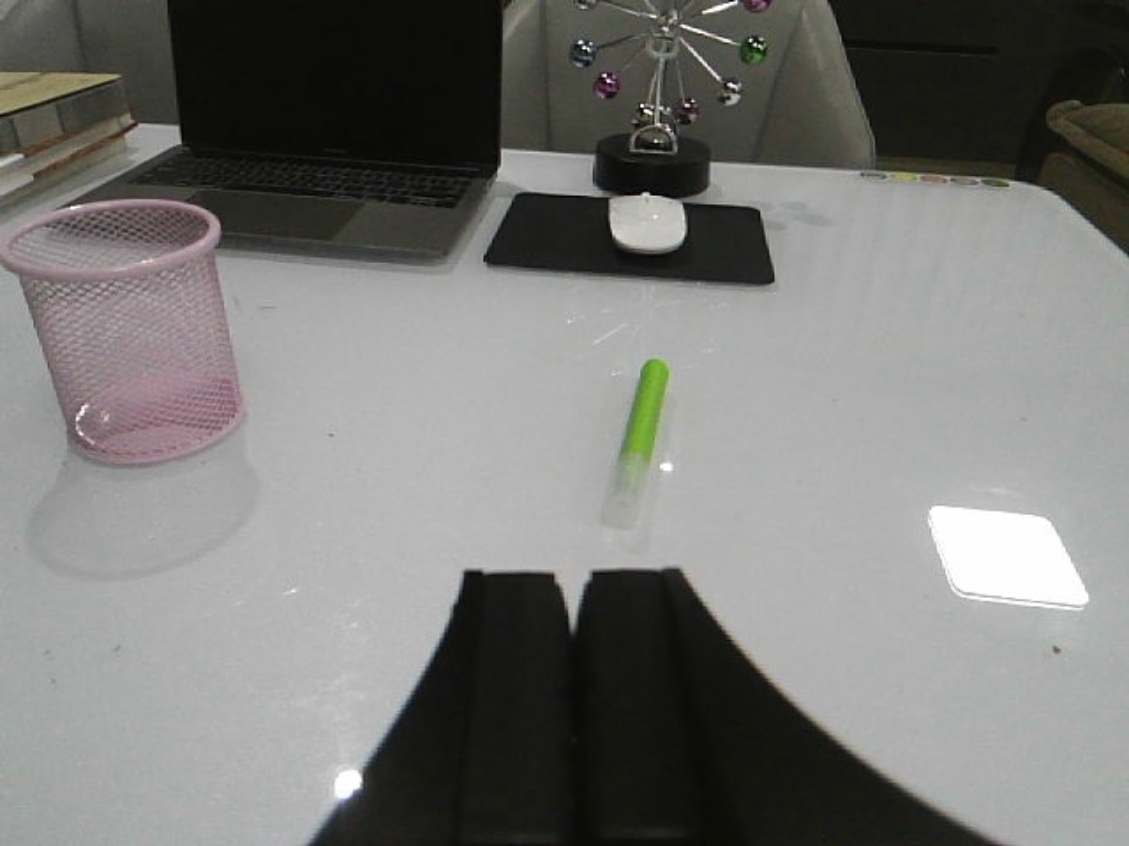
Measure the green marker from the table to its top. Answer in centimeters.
1.5cm.
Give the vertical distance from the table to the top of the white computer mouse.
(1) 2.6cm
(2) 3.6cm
(1)
